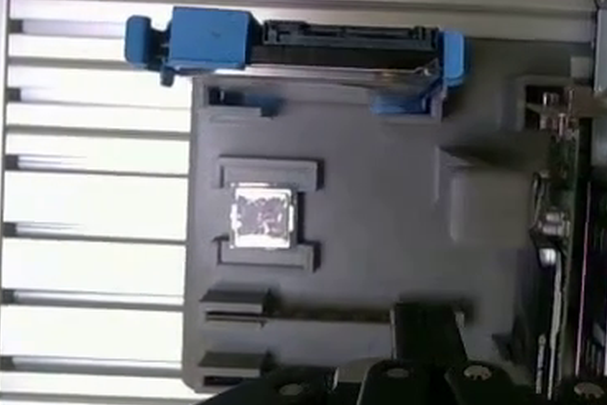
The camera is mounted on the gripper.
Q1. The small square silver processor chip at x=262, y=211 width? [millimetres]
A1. ~35 millimetres.

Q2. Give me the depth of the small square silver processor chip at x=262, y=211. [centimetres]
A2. ~35.8 centimetres.

